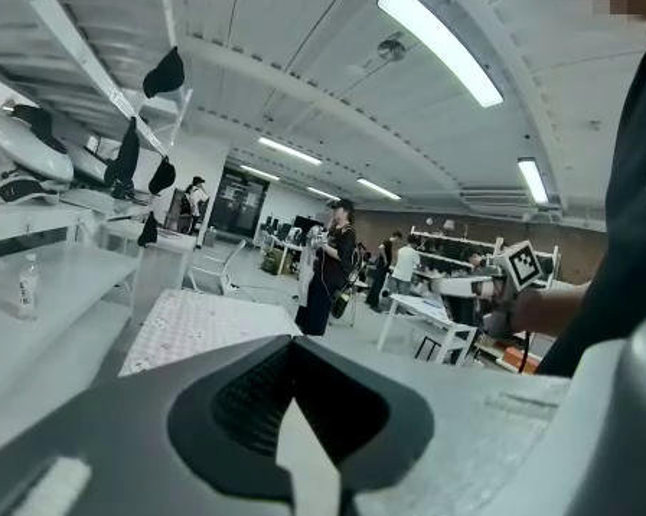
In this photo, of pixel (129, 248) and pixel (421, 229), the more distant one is pixel (421, 229).
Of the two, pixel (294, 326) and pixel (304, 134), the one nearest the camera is pixel (294, 326).
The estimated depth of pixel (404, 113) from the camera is 2.3 m.
